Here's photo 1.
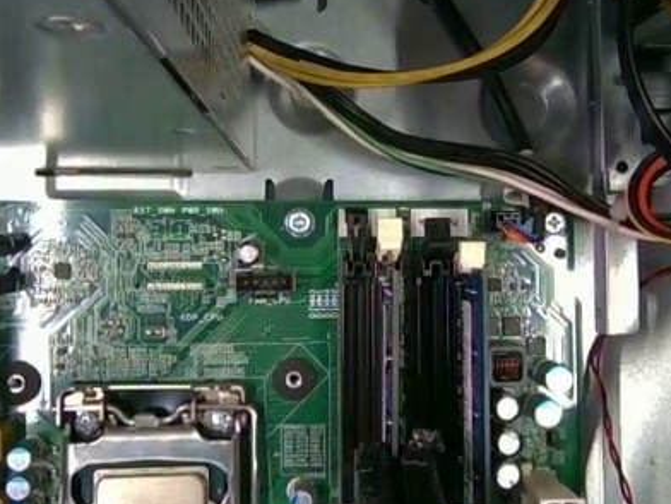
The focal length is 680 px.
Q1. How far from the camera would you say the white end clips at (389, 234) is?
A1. 18.2 centimeters

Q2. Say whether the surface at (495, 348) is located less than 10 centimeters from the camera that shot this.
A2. Nope

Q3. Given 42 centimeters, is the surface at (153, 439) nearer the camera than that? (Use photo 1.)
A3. Yep

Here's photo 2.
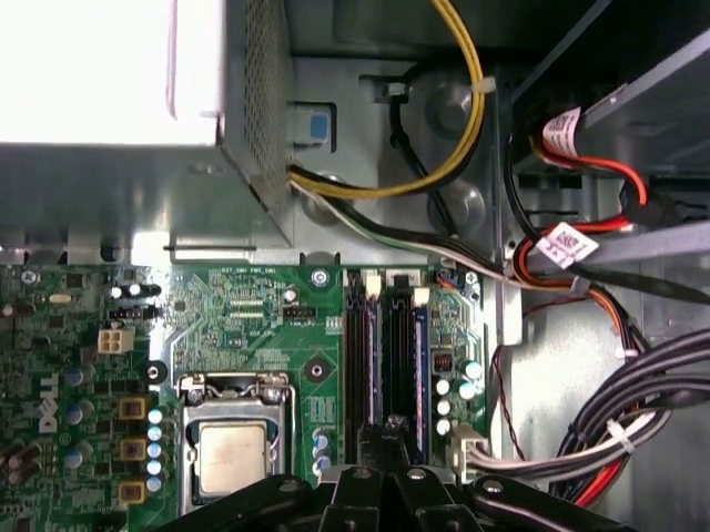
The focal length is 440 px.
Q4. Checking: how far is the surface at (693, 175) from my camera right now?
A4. 22.4 centimeters

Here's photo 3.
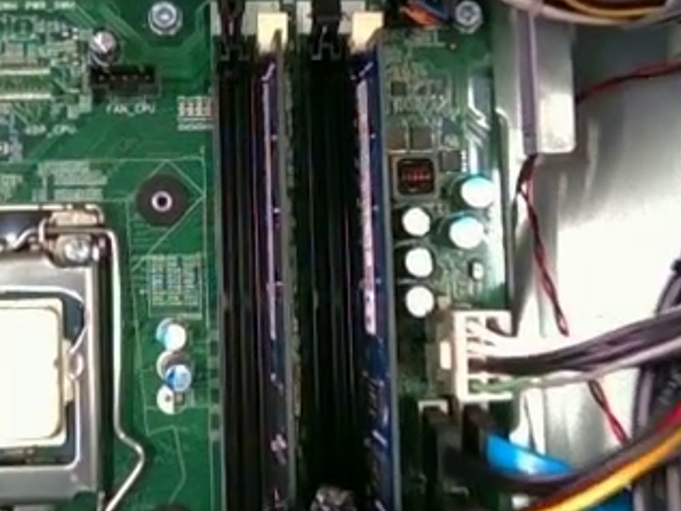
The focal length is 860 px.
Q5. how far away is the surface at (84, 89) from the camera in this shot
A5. 19.3 centimeters

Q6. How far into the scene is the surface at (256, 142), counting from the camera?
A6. 19.5 centimeters

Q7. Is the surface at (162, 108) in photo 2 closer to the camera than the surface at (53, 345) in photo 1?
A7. Yep

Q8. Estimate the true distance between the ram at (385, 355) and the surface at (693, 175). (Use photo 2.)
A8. 18.5 centimeters

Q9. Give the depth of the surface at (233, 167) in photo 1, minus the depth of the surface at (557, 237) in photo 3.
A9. -4.0 centimeters

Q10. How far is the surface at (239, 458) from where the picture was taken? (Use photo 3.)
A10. 19.3 centimeters

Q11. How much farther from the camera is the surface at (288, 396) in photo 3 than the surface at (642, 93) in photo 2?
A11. 6.1 centimeters

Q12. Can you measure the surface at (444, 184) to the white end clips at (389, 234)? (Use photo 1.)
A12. 2.8 centimeters

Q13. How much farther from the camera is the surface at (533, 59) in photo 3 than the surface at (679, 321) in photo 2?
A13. 4.7 centimeters

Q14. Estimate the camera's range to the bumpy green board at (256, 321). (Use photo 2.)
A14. 20.6 centimeters

